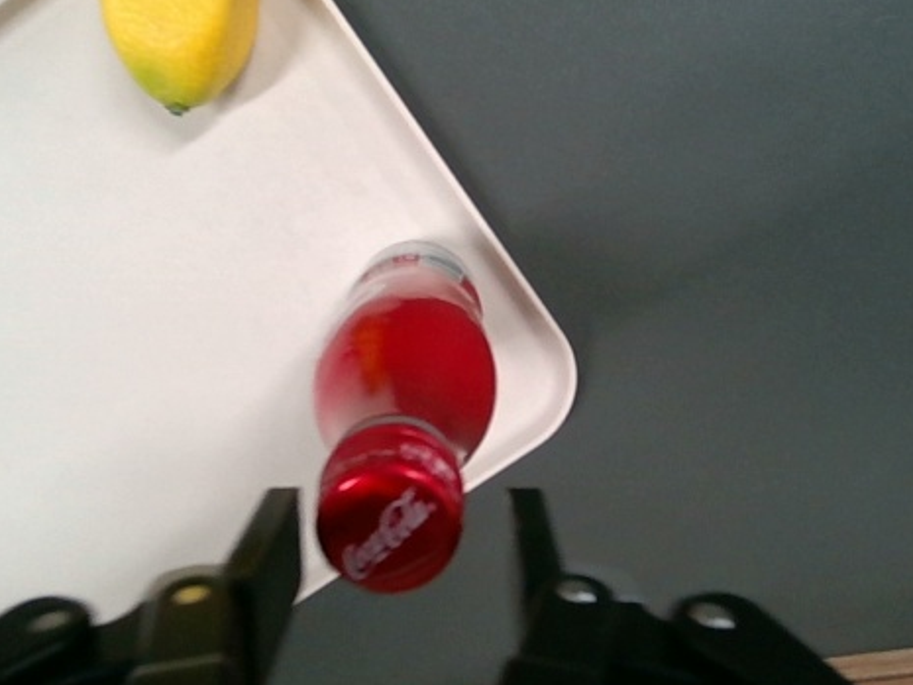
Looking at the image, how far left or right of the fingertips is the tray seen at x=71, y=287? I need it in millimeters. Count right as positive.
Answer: -143
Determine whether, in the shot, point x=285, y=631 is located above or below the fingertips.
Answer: below
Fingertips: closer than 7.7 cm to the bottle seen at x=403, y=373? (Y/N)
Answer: Y
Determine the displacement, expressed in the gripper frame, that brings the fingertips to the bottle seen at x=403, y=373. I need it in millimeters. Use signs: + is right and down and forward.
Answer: (1, -25, 29)
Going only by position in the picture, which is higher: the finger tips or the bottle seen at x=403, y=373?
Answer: the bottle seen at x=403, y=373
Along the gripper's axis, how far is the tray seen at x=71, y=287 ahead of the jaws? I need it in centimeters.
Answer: 15.9
